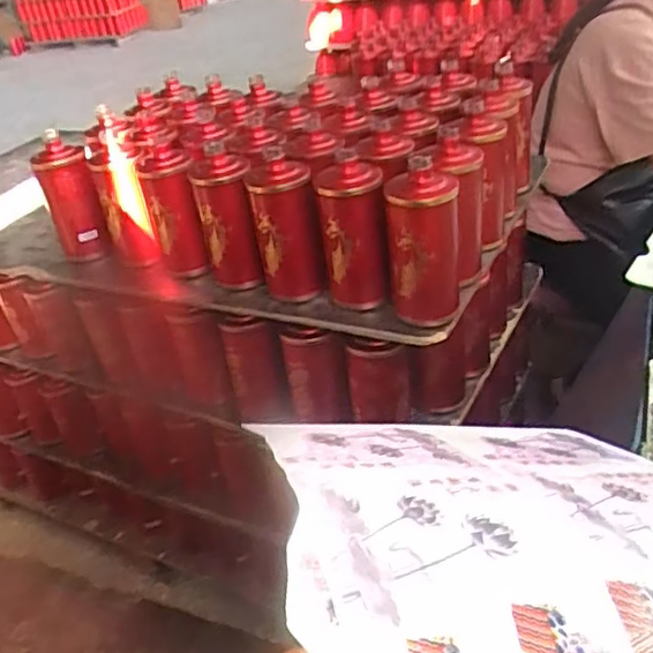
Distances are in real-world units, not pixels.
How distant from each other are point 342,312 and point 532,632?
27.57 inches

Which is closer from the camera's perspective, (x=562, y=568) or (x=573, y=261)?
(x=562, y=568)

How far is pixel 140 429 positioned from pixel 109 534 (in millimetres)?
420

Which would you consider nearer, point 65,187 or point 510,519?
point 510,519

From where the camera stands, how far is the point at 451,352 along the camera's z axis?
104.4cm

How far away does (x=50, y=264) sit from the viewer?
1.254 m

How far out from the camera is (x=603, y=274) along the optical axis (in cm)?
139.6

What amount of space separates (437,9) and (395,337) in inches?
69.70

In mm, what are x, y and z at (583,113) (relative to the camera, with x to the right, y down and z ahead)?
(512, -425, 1381)

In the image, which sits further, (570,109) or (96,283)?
(570,109)

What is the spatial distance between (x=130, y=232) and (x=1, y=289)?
1.132 feet

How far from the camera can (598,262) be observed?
138.1 cm

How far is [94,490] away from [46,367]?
0.371m

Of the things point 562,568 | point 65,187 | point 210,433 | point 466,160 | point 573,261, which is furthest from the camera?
point 573,261

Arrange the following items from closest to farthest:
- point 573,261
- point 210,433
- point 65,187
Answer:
point 65,187 < point 210,433 < point 573,261

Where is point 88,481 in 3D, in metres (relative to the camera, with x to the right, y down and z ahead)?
(-0.557, 0.363, 1.618)

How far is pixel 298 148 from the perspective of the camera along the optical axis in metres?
1.015

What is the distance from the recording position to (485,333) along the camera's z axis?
113.0 centimetres

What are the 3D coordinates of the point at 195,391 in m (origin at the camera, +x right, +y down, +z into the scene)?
(-0.227, 0.113, 1.198)

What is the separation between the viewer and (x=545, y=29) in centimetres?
222.9

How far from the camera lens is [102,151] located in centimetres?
109.9

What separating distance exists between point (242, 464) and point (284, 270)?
41.9 centimetres

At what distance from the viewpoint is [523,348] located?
4.739 feet
